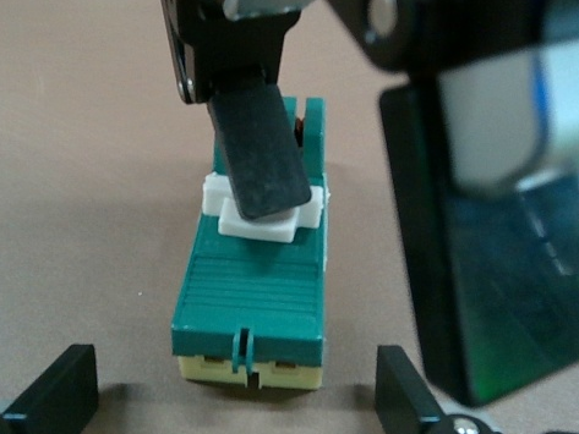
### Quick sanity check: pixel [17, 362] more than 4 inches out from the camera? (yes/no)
yes

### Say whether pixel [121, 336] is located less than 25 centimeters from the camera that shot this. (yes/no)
yes

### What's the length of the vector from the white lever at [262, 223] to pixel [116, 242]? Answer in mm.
81 millimeters

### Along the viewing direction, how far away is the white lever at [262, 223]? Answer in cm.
14.9 centimeters

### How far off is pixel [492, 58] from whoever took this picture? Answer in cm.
5.7 centimeters

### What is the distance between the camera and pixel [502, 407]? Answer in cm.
15.1 centimeters

